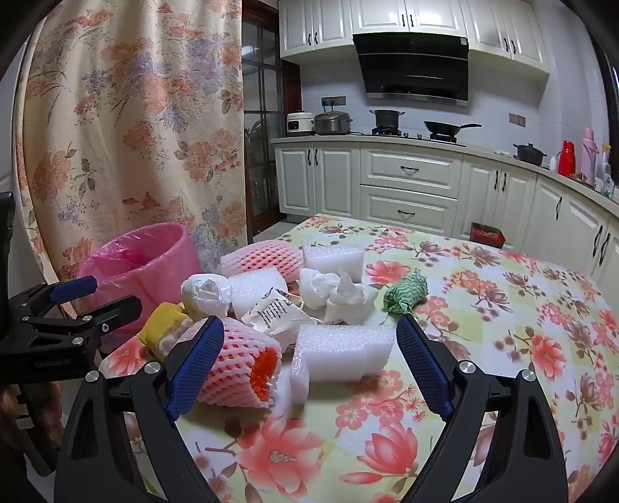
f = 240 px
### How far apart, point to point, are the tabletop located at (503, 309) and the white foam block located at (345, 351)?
27.0 cm.

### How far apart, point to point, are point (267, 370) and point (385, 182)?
166.5 cm.

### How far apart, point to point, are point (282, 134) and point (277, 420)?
247.7 cm.

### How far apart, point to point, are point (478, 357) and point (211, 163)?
73.0 cm.

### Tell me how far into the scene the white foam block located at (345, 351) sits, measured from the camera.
19.2 cm.

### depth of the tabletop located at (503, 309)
26.6 cm.

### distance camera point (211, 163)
60.4 cm.

